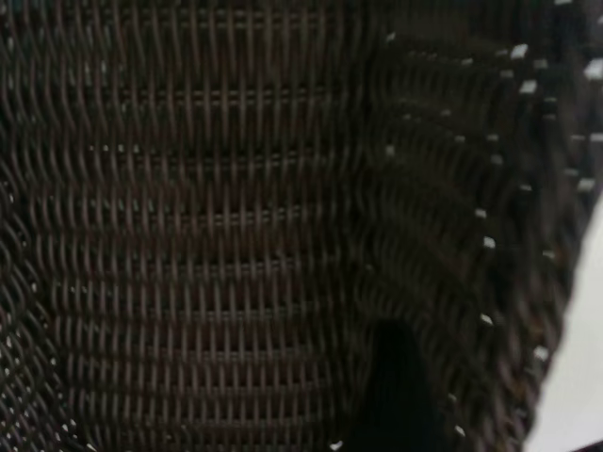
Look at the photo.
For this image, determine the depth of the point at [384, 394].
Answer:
The point at [384, 394] sits about 94 millimetres away.
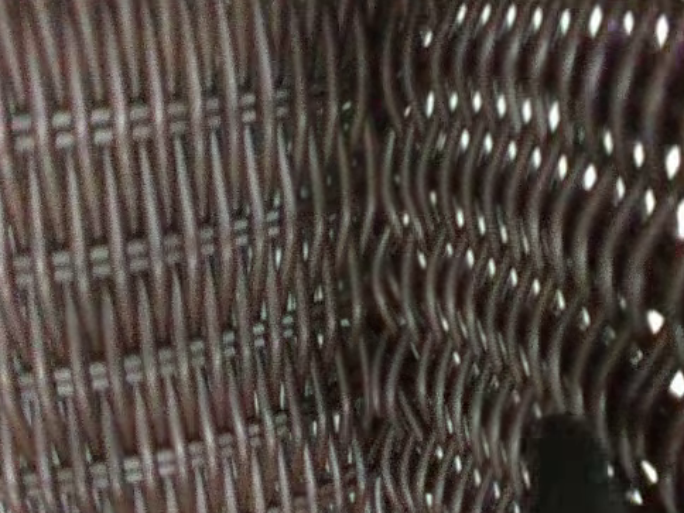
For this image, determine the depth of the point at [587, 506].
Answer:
The point at [587, 506] sits about 97 millimetres away.
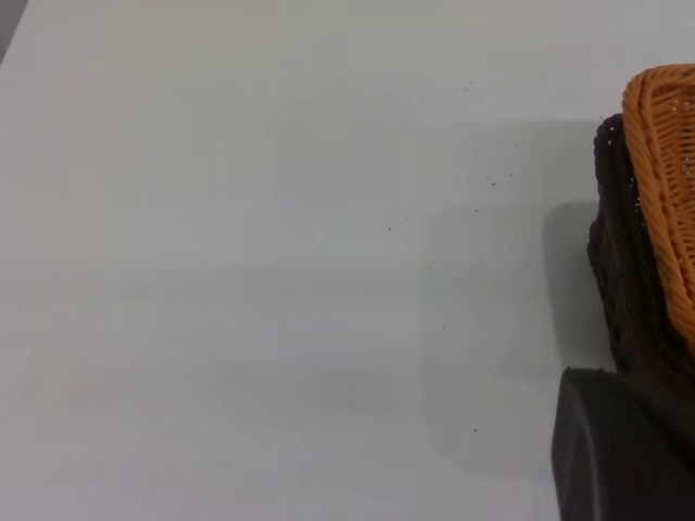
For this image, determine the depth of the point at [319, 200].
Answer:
The point at [319, 200] sits about 512 millimetres away.
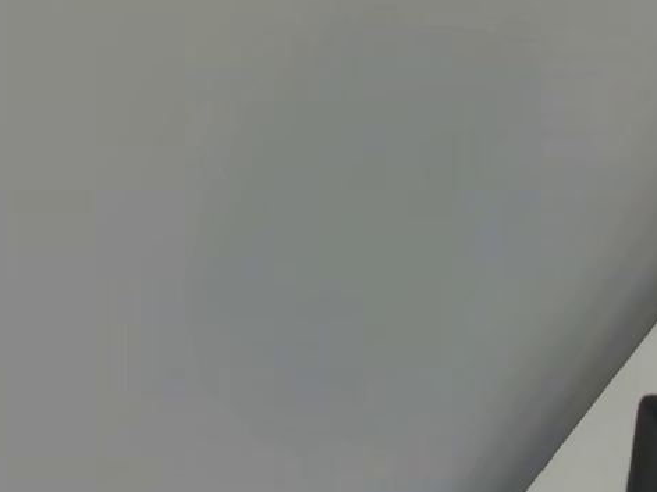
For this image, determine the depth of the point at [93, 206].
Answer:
The point at [93, 206] sits about 496 millimetres away.
